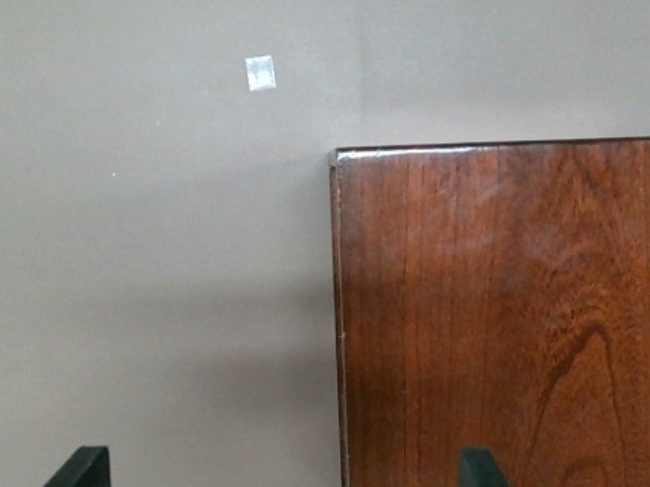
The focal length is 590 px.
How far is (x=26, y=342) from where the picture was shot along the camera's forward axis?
1.873ft

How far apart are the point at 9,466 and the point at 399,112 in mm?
518

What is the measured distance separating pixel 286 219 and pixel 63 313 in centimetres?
23.4

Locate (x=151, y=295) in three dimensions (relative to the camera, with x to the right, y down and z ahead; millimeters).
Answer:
(-167, 50, 568)

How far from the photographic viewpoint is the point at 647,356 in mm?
371

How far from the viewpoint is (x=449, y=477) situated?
37.7 cm

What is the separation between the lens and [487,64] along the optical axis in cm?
54.9

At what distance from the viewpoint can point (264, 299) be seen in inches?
22.52

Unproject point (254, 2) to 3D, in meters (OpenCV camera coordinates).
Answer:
(-0.065, -0.220, 0.536)

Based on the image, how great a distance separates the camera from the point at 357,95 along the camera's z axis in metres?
0.550

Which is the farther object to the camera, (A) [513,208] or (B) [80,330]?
(B) [80,330]

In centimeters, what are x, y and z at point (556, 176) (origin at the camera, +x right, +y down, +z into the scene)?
(13.9, -4.0, 35.4)

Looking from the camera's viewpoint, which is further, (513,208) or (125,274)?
(125,274)

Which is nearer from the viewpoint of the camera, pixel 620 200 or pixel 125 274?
pixel 620 200

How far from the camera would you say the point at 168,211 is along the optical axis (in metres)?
0.559

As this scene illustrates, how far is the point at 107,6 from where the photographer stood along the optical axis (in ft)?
1.747

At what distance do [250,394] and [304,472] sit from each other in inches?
3.85

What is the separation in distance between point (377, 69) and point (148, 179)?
23.7 centimetres

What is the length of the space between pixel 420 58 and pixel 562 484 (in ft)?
1.222

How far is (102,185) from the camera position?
0.553 meters

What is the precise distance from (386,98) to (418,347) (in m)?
0.272
